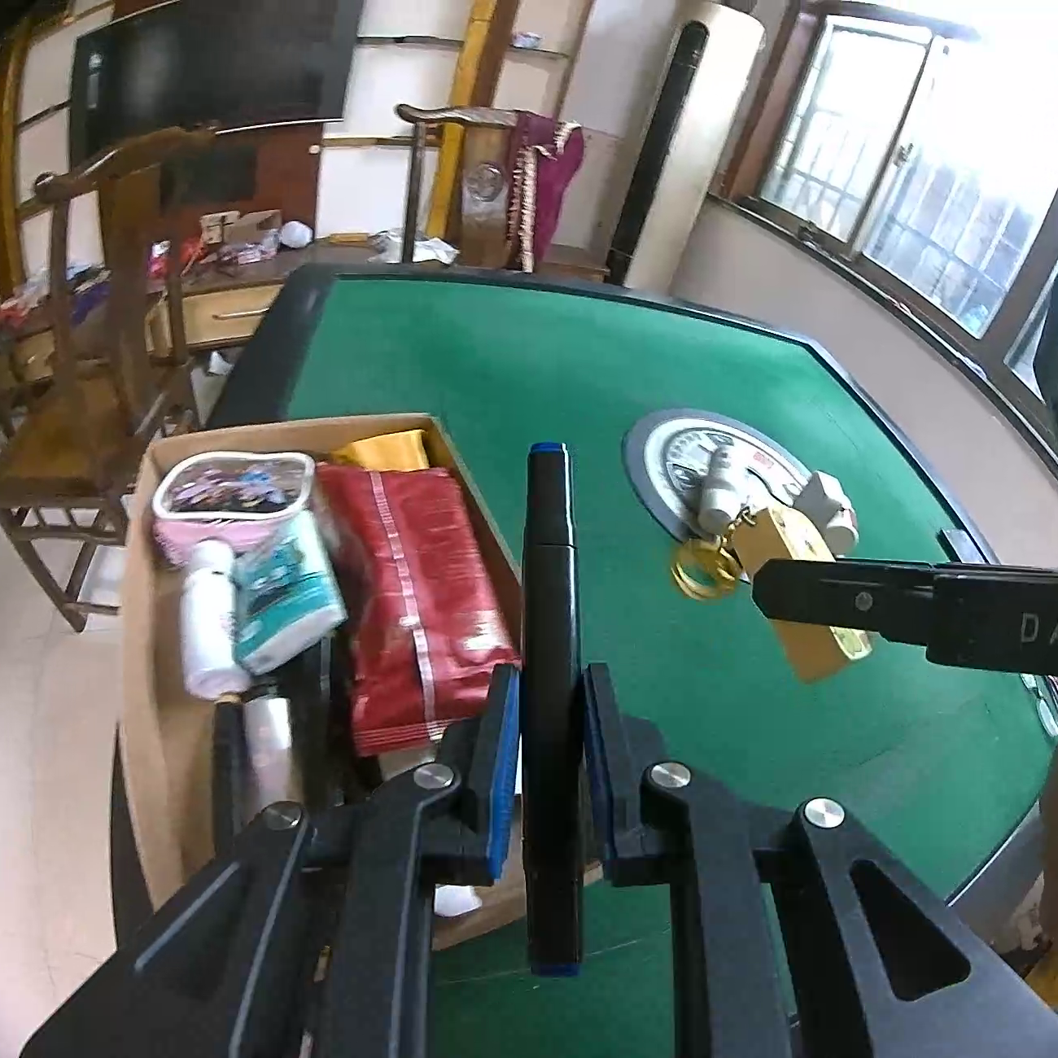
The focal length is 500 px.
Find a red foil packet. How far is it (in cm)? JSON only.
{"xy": [432, 637], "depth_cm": 20.2}
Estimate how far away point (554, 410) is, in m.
0.439
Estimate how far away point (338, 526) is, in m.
0.240
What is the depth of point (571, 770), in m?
0.103
